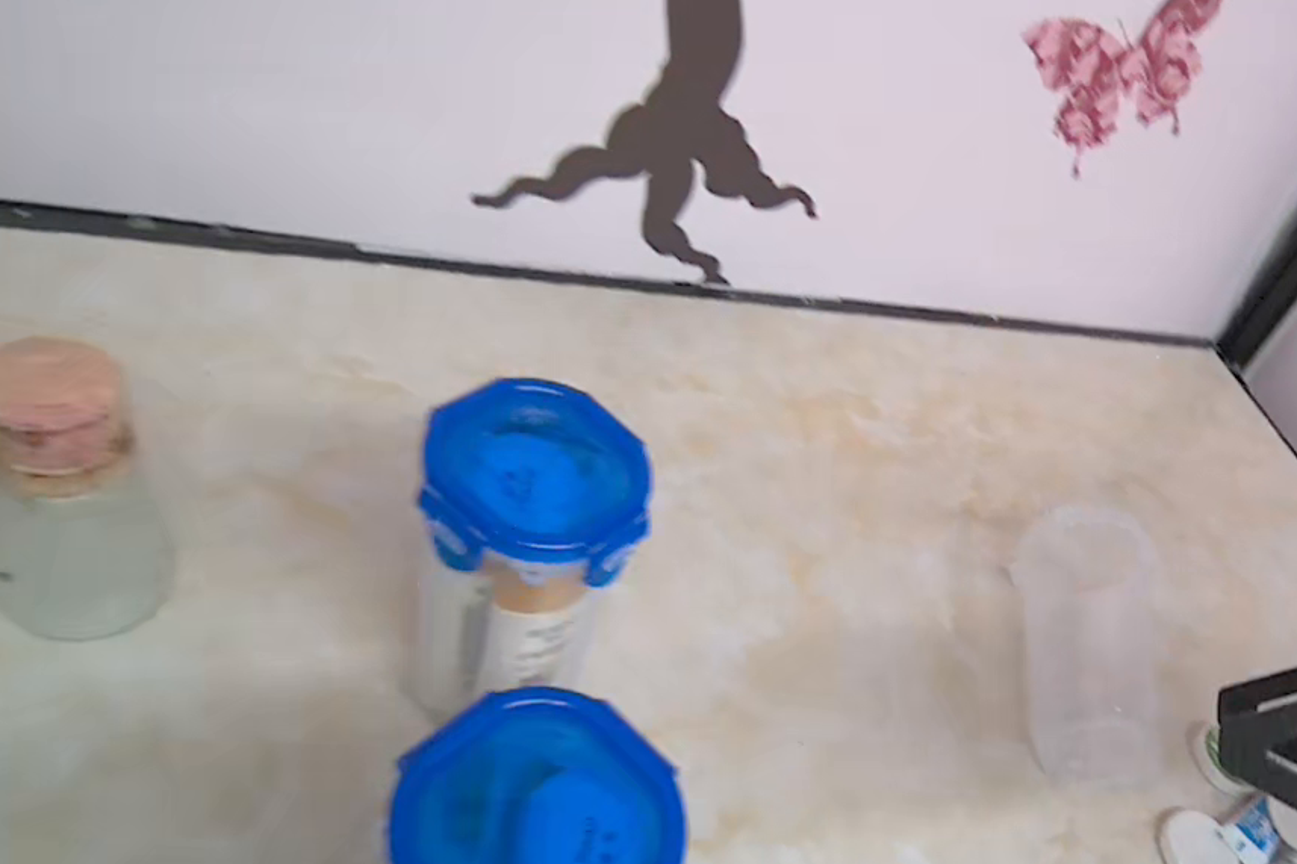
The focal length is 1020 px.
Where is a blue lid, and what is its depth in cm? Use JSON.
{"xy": [538, 807], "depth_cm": 29.7}
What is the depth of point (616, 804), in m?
0.309
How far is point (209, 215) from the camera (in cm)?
63.2
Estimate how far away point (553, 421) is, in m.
0.397
